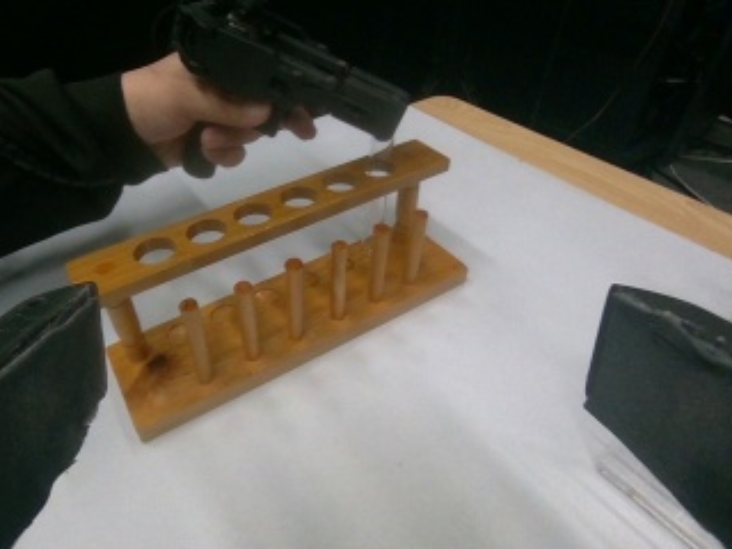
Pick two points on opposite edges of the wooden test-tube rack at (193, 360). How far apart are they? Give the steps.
Actual size ≈ 10.2 cm
Edges: (249, 198), (318, 352)
Size in the image = √((318 - 249)² + (352 - 198)²) = 169 px
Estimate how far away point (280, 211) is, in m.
0.285
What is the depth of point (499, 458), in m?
0.257
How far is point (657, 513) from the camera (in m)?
0.228
